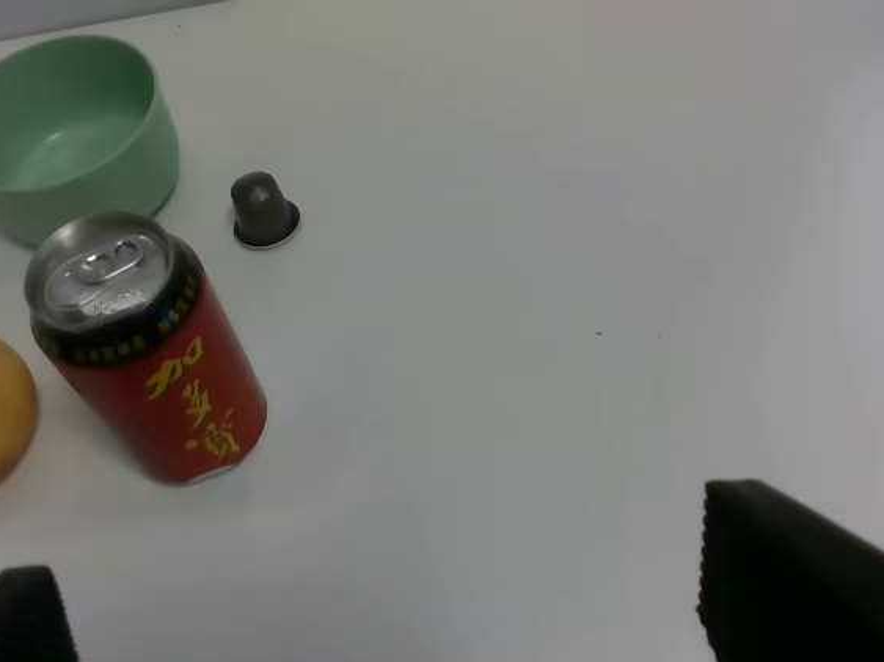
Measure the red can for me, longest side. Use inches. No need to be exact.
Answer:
5
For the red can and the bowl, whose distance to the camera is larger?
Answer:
bowl
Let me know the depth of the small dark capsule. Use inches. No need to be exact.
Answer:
19
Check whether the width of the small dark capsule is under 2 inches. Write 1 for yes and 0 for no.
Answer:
1
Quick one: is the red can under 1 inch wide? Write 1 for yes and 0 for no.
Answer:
0
